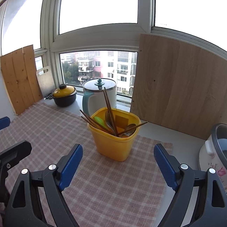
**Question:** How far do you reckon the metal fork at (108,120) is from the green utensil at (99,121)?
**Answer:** That's roughly 3.8 centimeters.

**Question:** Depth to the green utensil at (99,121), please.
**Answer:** Roughly 33.9 centimeters from the viewpoint.

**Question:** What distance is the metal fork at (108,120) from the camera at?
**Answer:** 36.7 centimeters from the camera.

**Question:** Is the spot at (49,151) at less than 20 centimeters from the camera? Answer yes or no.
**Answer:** No.

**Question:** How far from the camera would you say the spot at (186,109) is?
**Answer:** About 40.2 centimeters from the camera.

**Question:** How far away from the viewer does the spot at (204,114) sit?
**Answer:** I'd estimate 36.3 centimeters.

